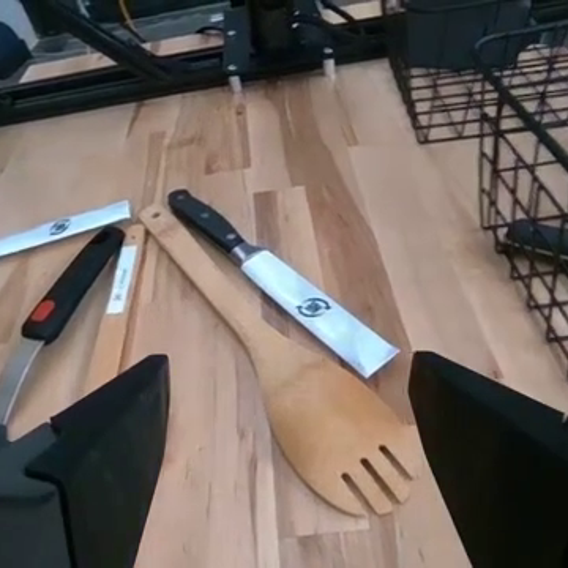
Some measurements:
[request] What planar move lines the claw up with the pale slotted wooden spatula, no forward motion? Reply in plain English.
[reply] Adjust 3.8 cm right and 11.6 cm down.
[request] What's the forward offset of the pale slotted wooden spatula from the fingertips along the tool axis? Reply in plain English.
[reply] The pale slotted wooden spatula is 12.8 cm ahead.
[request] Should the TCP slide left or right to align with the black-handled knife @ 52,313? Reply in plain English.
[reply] Left for the black-handled knife @ 52,313.
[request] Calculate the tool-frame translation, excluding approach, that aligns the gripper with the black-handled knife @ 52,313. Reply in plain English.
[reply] The gripper should go 14.4 cm left and 8.3 cm down.
